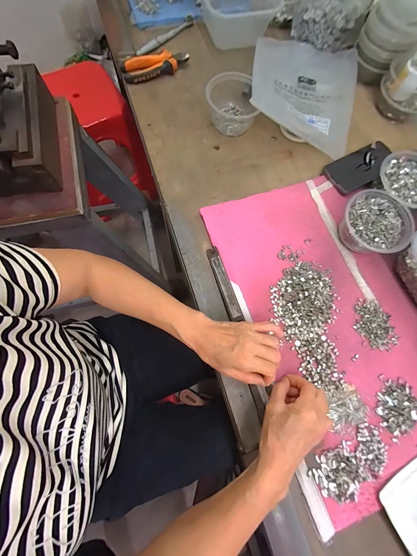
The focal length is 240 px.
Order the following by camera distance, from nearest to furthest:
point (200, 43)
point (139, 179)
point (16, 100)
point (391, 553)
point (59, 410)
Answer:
point (59, 410), point (391, 553), point (16, 100), point (200, 43), point (139, 179)

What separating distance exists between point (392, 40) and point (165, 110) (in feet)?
1.615

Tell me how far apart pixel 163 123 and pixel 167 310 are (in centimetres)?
39.9

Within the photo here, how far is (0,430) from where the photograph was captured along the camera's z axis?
19.8 cm

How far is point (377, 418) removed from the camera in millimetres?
370

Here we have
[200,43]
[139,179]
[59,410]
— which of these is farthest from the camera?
[139,179]

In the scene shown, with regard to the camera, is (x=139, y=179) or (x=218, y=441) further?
(x=139, y=179)

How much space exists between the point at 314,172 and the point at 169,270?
799 mm

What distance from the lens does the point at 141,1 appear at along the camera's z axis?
1.845ft

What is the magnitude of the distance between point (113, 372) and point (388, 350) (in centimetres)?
47.7

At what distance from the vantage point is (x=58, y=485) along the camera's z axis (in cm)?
23.9

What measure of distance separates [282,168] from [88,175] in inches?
22.27

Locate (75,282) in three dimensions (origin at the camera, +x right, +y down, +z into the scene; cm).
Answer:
(-17.7, 0.7, 32.0)

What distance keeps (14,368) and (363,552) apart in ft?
1.650

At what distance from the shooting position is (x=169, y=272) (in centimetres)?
116.4

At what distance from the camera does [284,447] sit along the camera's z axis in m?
0.290

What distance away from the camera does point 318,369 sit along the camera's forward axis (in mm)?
382

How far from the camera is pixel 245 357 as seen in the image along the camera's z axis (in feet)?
1.039

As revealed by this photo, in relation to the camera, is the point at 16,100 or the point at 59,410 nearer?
the point at 59,410

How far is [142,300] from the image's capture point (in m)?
0.355

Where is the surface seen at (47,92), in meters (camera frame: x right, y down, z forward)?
(-0.354, -0.407, 0.530)

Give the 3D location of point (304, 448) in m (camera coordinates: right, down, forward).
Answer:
(0.116, 0.207, 0.293)
